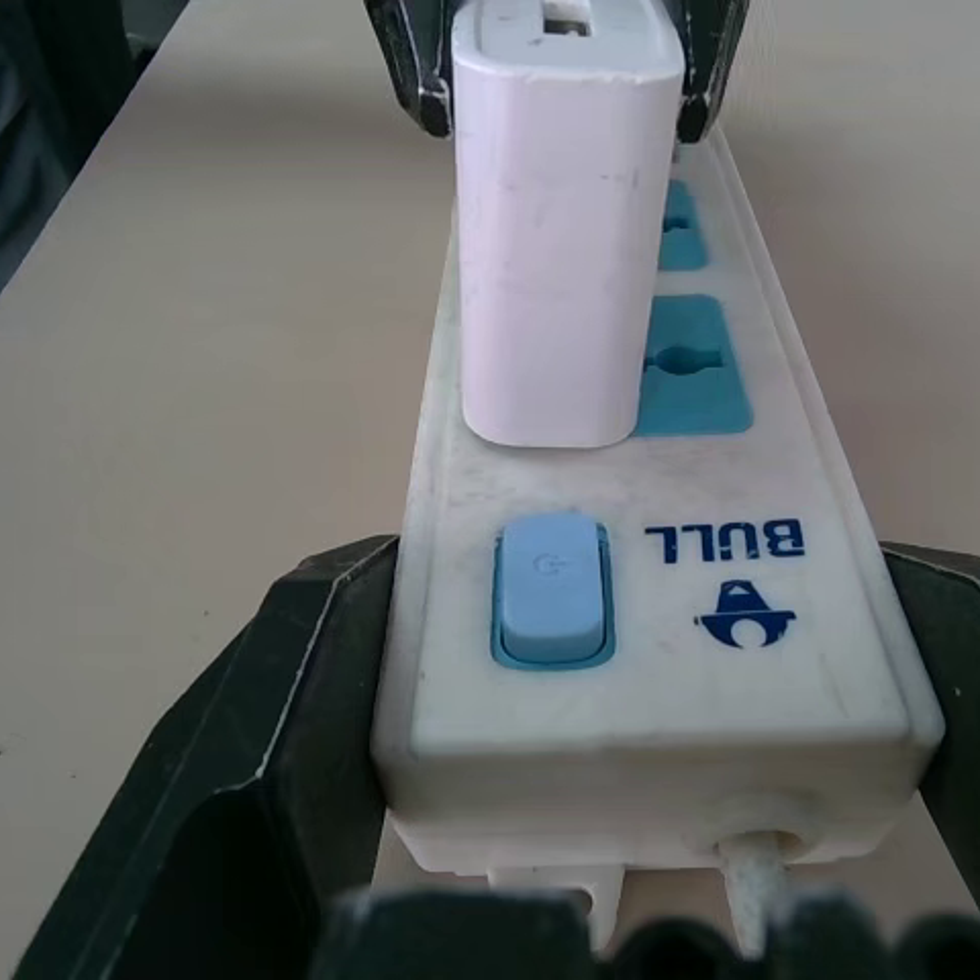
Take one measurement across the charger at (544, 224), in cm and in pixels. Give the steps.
Actual span: about 2.2 cm
Opposite edges: (456, 224), (662, 224)
Span in pixels = 662 - 456 = 206 px
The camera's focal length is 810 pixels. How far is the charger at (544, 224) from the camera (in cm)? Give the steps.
Depth = focal length * actual span / span in pixels = 810 * 2.2 / 206 = 8.7 cm
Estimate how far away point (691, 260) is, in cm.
12.6
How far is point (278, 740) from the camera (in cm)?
6.1
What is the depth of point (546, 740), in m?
0.08
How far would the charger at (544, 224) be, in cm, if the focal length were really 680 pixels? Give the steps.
Depth = focal length * actual span / span in pixels = 680 * 2.2 / 206 = 7.3 cm
